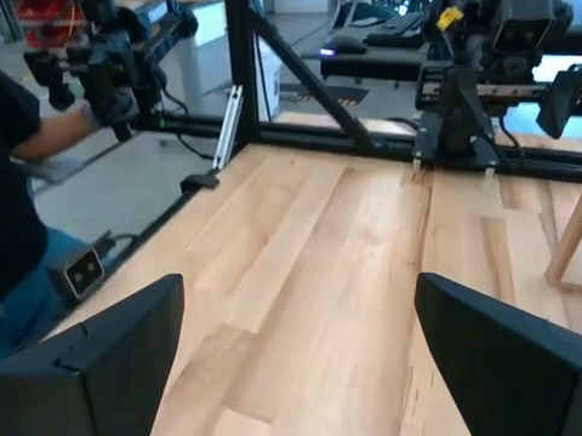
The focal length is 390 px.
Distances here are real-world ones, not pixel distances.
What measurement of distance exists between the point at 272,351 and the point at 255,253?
0.143m

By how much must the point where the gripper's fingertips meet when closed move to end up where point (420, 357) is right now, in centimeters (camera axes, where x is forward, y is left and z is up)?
(24.7, -11.1, -10.6)

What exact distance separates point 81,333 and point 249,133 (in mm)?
688

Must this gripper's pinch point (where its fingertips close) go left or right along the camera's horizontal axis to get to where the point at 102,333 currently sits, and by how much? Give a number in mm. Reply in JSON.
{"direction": "left", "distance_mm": 37}

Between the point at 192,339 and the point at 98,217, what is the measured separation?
6.070ft

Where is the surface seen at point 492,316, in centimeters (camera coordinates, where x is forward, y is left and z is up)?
(7.9, -3.9, -1.9)

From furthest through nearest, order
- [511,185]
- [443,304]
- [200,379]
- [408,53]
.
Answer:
[408,53] > [511,185] > [200,379] > [443,304]

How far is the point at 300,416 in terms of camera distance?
0.311 meters

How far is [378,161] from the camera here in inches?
26.44

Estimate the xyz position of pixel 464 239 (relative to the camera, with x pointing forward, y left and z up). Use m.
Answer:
(0.494, -0.212, -0.026)

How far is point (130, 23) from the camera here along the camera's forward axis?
69.9 cm

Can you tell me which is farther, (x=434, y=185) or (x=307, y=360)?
(x=434, y=185)

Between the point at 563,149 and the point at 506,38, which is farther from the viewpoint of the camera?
the point at 563,149

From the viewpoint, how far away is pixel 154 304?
0.083m

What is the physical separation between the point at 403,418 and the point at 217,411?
0.481 ft

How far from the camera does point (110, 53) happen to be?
642 mm

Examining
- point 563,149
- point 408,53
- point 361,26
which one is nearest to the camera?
point 563,149

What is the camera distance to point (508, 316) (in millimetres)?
79

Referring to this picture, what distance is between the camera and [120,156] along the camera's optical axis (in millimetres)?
2577

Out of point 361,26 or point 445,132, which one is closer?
point 445,132

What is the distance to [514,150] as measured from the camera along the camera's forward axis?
0.654m

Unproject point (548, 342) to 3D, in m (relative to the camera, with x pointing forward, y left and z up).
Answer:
(0.068, -0.043, -0.021)

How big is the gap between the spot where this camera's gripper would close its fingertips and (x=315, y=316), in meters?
0.297

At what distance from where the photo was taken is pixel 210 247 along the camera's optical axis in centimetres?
48.5

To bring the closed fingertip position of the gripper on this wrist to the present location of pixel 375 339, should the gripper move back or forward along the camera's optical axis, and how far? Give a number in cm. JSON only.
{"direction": "forward", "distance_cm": 26.2}

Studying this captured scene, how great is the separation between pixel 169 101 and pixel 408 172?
539 millimetres

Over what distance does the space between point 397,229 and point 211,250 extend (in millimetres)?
237
